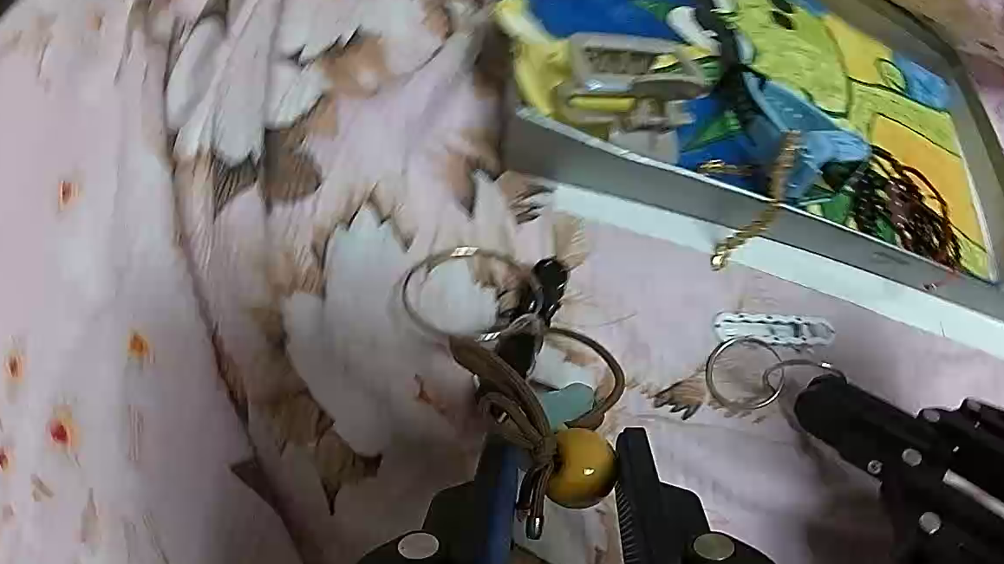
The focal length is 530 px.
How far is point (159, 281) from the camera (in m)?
0.125
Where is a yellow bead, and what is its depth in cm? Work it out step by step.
Position in the image: (583, 477)
Edge pixels: (576, 508), (590, 429)
Apparent size = √((590 - 576)² + (508 - 429)²) = 80 px
True size ≈ 1.8 cm
Depth = focal length × true size / apparent size = 530 × 1.8 / 80 = 11.9 cm
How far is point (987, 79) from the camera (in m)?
0.338
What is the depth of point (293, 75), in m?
0.181
